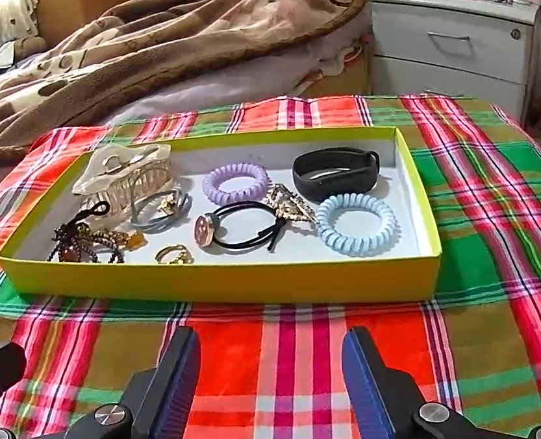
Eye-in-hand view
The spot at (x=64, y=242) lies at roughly 25.6 cm from the camera.
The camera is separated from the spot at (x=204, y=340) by 19.8 cm.
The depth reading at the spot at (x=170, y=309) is 21.6 cm.
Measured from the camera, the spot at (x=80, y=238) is 26.3 cm away.
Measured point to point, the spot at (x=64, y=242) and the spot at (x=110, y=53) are 94.5 cm apart.
